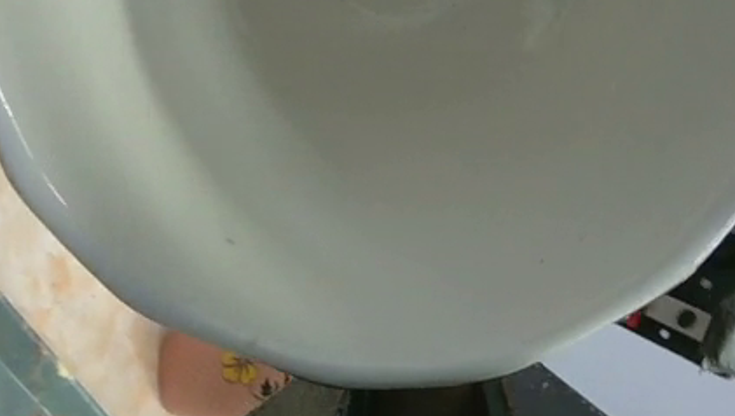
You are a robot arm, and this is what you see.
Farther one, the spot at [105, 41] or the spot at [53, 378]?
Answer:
the spot at [53, 378]
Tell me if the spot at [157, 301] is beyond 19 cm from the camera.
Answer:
no
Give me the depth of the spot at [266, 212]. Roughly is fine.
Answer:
10 cm
